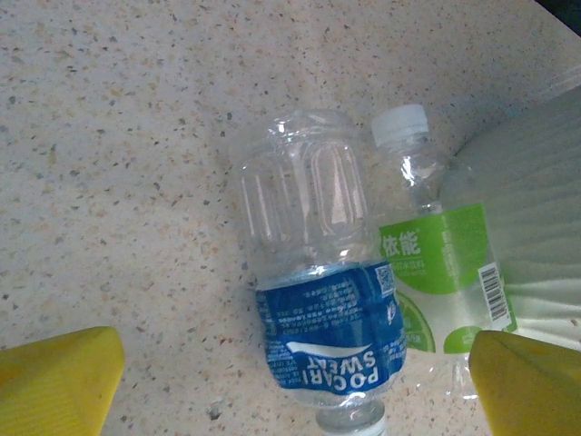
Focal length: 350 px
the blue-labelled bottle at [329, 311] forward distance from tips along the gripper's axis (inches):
1.7
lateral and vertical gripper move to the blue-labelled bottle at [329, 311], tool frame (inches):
0.6 right, then 1.1 down
